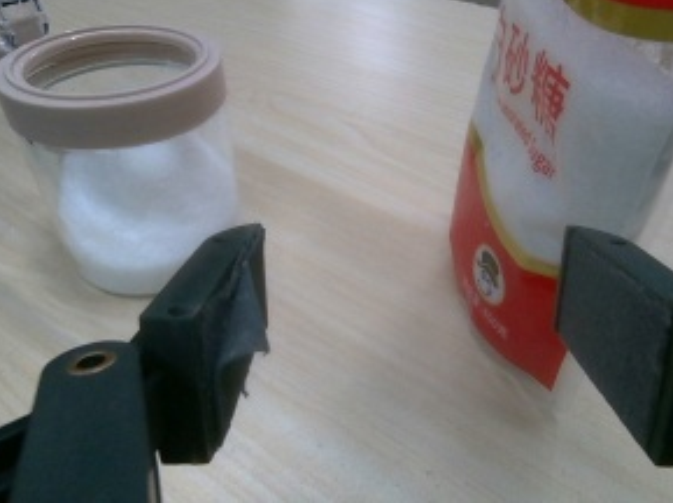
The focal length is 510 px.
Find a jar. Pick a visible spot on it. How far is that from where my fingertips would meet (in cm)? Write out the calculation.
Where the fingertips would meet: at (404, 253), depth ≈ 11.2 cm
Jar: at (122, 164), depth ≈ 18.1 cm
Forward = object depth − fingertip depth = 18.1 − 11.2 = 6.9 cm
Right of the fingertips ≈ -9.6 cm
Down from the fingertips ≈ -2.8 cm
Straight-line distance = √(forward² + right² + down²) = √(6.9² + (-9.6)² + (-2.8)²) = 12.1 cm
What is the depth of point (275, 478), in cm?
16.4
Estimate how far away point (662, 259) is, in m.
0.254
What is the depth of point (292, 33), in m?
0.484
